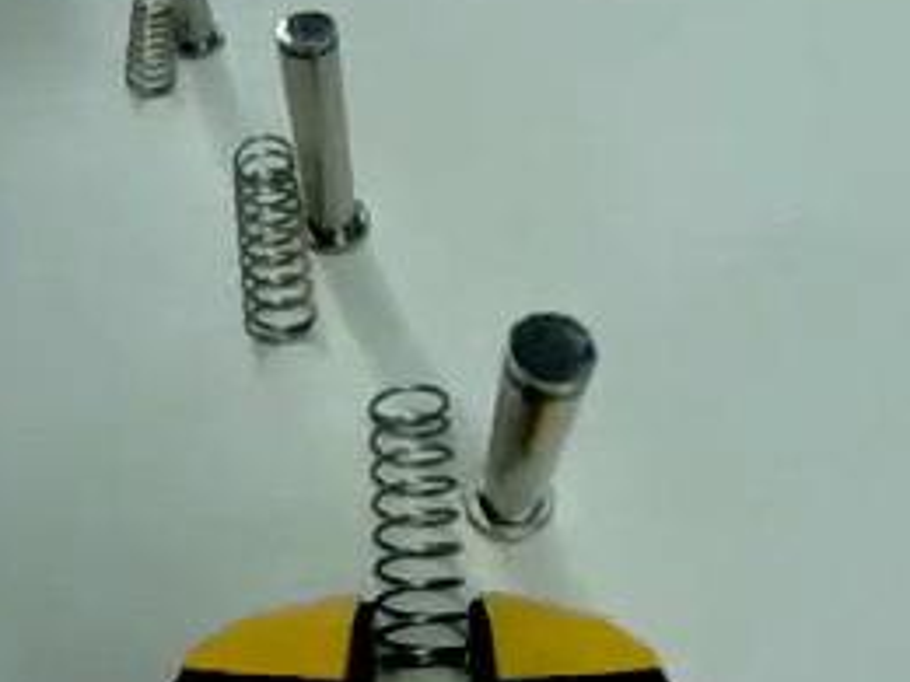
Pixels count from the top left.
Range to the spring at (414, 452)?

I'd say 0.14 m.

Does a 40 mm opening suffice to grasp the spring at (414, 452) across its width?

yep

